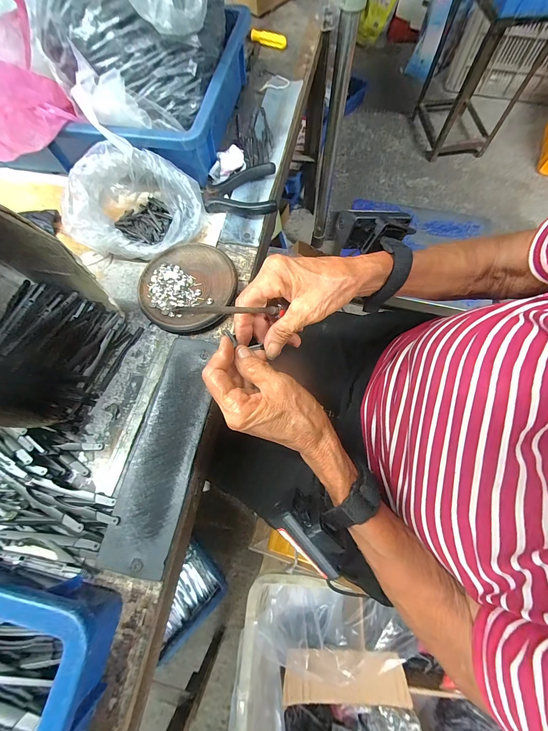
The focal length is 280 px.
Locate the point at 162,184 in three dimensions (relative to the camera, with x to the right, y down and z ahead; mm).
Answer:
(-139, -226, 353)

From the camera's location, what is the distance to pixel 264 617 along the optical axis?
466 millimetres

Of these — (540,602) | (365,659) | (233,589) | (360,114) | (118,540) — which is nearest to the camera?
(540,602)

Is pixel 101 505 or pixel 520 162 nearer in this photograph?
pixel 101 505

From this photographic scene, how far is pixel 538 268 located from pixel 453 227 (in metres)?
0.952

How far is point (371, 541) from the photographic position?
22.1 cm

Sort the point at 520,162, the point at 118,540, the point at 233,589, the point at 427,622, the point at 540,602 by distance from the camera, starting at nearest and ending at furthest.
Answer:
the point at 540,602 → the point at 427,622 → the point at 118,540 → the point at 233,589 → the point at 520,162

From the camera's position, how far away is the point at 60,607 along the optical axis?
17.8cm

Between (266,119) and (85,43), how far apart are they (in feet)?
0.741

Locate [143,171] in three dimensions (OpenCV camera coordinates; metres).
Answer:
(-0.157, -0.232, 0.339)

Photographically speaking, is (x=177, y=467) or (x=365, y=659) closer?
(x=177, y=467)

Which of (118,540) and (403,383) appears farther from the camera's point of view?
(403,383)

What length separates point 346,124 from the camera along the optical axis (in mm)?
1428

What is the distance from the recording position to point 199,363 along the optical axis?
0.295 metres

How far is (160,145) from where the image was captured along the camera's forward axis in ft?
1.082

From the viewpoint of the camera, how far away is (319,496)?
24.5 centimetres

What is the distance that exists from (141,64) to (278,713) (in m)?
0.980

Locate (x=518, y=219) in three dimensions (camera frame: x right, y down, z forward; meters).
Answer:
(0.985, -0.588, 1.138)

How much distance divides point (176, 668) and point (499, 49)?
2426 millimetres

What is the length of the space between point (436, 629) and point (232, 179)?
498 mm

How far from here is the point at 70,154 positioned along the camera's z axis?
0.382 meters

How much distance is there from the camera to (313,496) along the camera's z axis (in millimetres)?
246

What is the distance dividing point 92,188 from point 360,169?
1.351 metres
